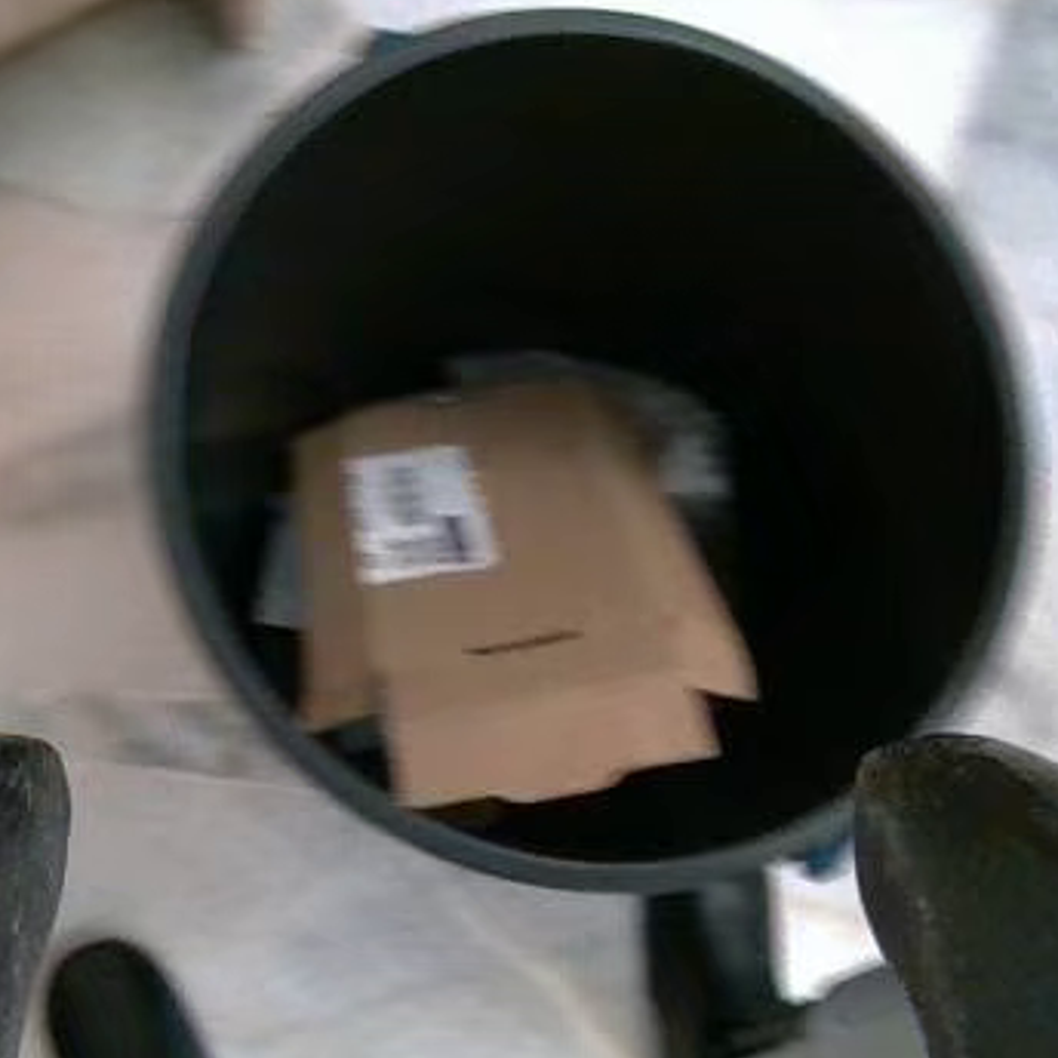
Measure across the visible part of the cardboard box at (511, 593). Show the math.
Real size ~ 15.4 cm
Edge pixels: (307, 624), (703, 565)
Apparent size = sqrt((703 - 307)**2 + (624 - 565)**2) = 400 px
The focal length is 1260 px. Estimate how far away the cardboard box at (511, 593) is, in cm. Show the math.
Distance = focal length * real size / apparent size = 1260 * 15.4 / 400 = 48.5 cm
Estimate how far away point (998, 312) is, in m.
0.409
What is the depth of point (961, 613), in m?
0.419
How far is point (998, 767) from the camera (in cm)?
9.0
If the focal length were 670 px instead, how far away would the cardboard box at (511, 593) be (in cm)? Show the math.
Distance = focal length * real size / apparent size = 670 * 15.4 / 400 = 25.8 cm
